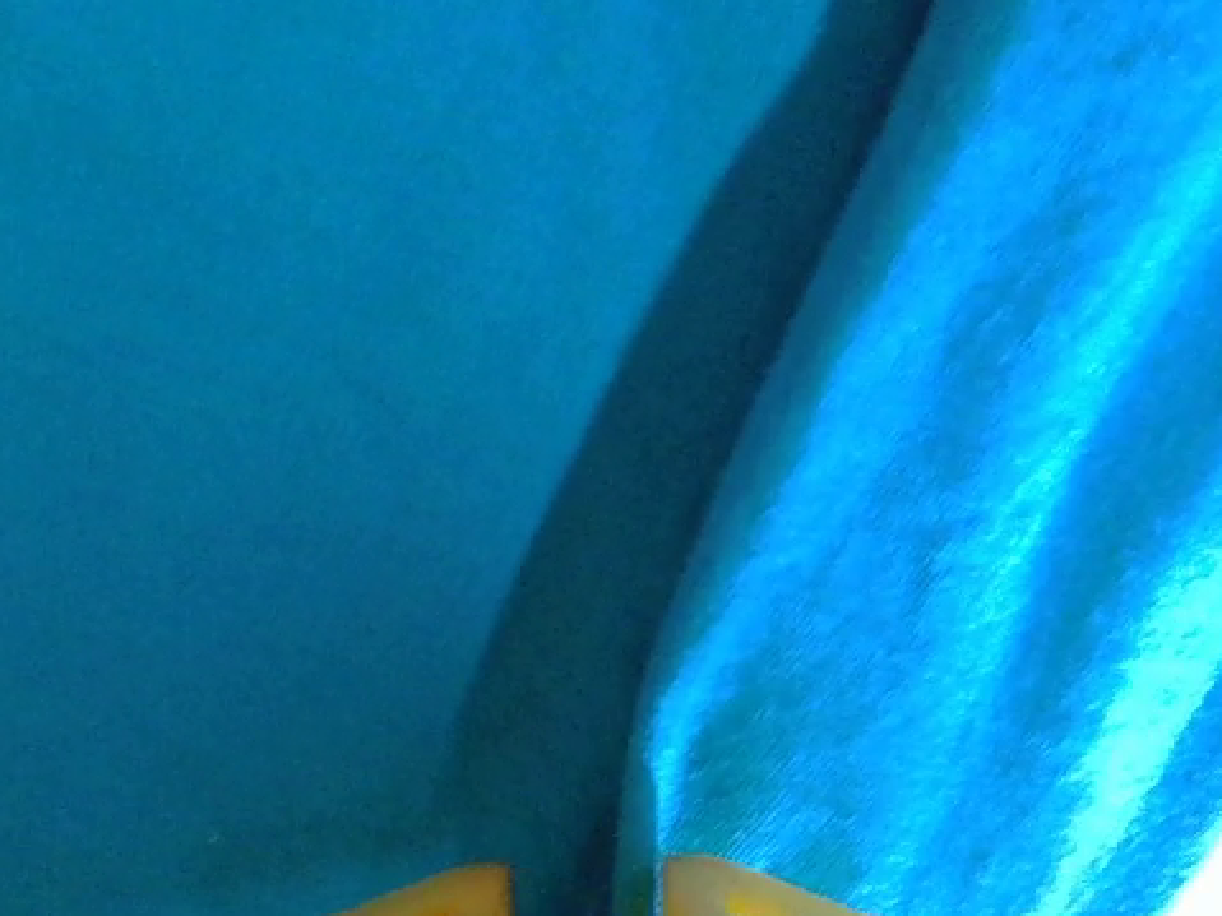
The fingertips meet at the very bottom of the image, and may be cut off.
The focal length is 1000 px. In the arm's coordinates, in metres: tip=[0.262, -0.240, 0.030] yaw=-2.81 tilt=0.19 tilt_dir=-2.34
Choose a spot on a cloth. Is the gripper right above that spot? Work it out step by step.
Cloth: at (274, 330)
Spot straight below the gripper: (569, 837)
Error right in the image ≈ -0.023 m
Error up in the image ≈ 0.054 m
Image right, in the arm's axes = (cos(yaw), sin(yaw)) = (cos(-2.81), sin(-2.81)) = (-0.946, -0.326)
Image up, in the arm's axes = (-sin(yaw), cos(yaw)) = (0.326, -0.946)
Move = error right × image right + error up × image up = -0.023 × (-0.946, -0.326) + 0.054 × (0.326, -0.946) = (0.039, -0.044) m
New position = tip + move = (0.262, -0.240) + (0.039, -0.044) = (0.301, -0.284) m
Distance to move = √(0.039² + (-0.044)²) = 0.059 m
Lined up (within 0.02 m)? 0.059 ≥ 0.02, so no
